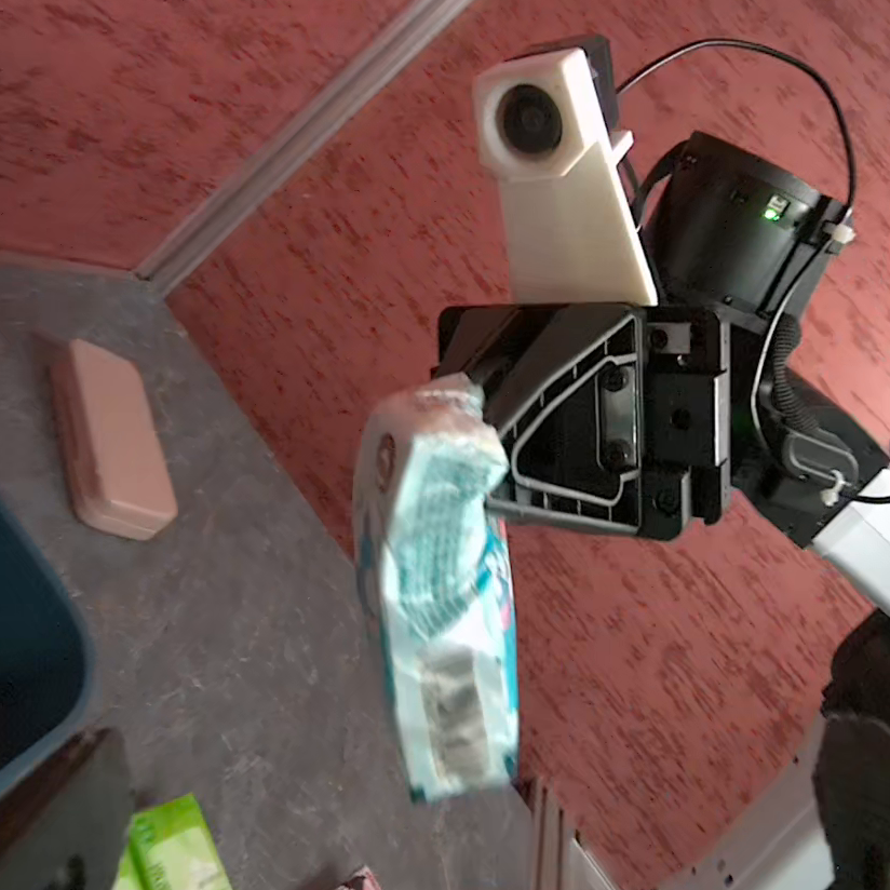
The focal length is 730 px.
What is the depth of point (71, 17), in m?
0.533
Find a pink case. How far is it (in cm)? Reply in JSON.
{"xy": [111, 450], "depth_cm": 54.1}
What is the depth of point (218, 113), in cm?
75.5
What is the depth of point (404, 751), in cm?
13.9
